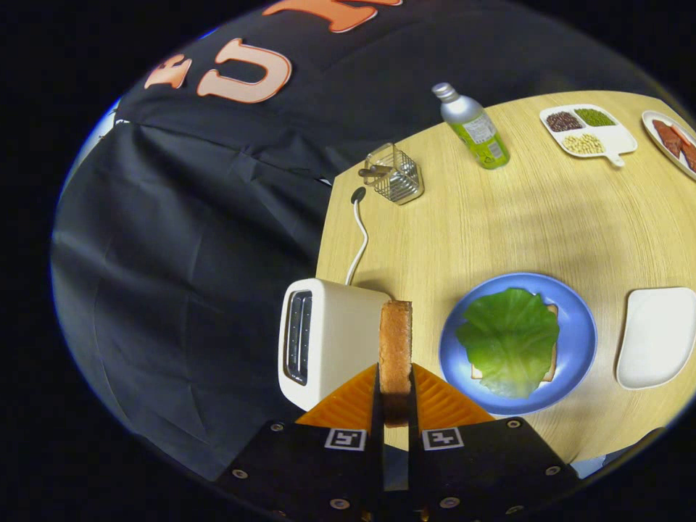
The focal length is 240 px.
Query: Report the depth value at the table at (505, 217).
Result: 28.9 centimeters
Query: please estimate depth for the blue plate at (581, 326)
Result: 15.5 centimeters
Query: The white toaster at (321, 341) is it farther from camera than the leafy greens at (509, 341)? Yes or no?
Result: yes
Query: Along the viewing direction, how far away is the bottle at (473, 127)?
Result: 23.9 centimeters
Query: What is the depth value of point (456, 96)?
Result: 21.2 centimeters
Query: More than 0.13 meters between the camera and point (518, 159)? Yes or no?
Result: yes
